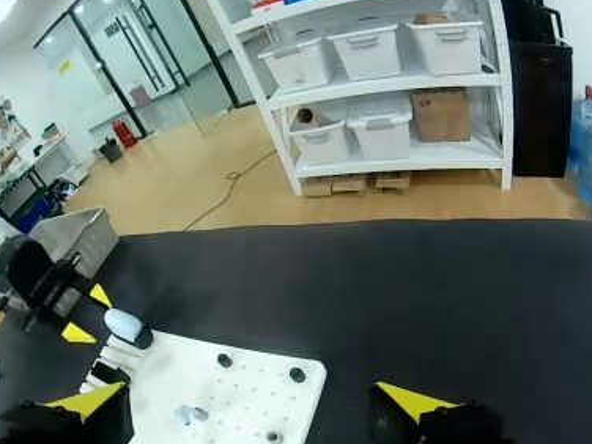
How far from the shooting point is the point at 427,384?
0.236 metres

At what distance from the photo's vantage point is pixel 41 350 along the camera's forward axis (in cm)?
41.4

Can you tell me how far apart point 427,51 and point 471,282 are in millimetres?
1172

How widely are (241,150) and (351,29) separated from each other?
154.0cm

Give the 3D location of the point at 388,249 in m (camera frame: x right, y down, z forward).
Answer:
(0.104, 0.029, 0.366)

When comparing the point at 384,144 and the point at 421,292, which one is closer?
the point at 421,292

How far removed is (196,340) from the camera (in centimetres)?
33.9

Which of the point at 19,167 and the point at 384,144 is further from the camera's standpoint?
the point at 19,167

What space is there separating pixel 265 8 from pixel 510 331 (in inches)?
58.96

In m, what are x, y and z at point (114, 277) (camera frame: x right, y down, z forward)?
(-0.308, 0.088, 0.501)

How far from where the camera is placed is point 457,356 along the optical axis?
24.6 cm

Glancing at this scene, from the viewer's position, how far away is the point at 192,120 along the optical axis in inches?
147.07

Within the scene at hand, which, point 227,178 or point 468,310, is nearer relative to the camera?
point 468,310

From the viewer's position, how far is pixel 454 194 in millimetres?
1512

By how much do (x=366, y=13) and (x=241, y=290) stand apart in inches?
67.11

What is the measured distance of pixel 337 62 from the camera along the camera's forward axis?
4.878 ft

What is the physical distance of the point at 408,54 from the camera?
140.8 cm

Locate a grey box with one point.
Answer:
(74, 235)
